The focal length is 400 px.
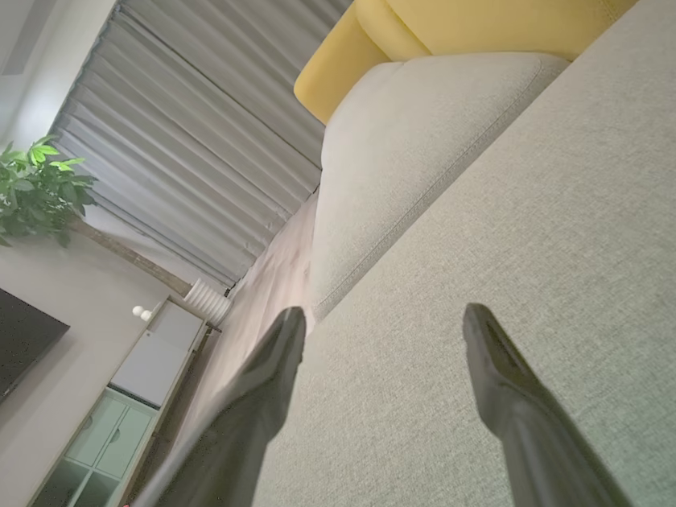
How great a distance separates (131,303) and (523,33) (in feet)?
11.258

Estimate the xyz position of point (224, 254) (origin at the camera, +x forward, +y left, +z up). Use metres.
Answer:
(4.170, 1.133, -0.020)

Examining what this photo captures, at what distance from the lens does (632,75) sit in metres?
0.266

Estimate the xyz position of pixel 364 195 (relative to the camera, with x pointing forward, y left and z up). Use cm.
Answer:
(73.8, -5.0, 10.5)

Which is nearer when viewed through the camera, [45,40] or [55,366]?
[55,366]

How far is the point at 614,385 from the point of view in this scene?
0.148m

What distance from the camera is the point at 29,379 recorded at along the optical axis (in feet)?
7.869

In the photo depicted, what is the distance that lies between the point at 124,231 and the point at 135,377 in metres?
1.924

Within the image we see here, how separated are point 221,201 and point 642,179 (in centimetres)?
399.2

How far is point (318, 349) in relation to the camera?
0.416m

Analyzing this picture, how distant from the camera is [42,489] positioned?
72.03 inches

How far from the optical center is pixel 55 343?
2.586 meters

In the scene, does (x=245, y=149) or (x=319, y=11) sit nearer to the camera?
(x=319, y=11)

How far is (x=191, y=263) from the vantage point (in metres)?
4.213

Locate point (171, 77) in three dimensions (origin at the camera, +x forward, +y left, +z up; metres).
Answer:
(3.543, 1.373, 1.453)

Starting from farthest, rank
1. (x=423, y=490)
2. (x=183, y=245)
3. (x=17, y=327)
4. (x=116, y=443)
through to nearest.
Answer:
(x=183, y=245), (x=17, y=327), (x=116, y=443), (x=423, y=490)

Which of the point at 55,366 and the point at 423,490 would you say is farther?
the point at 55,366

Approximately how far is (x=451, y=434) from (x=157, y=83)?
13.119 feet

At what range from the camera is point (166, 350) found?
274.2 cm

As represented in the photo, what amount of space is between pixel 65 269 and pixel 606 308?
3723 millimetres

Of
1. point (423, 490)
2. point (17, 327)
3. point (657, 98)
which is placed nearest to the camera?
point (423, 490)

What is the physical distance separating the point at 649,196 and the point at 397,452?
194 mm

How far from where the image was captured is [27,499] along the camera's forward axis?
1.765 m
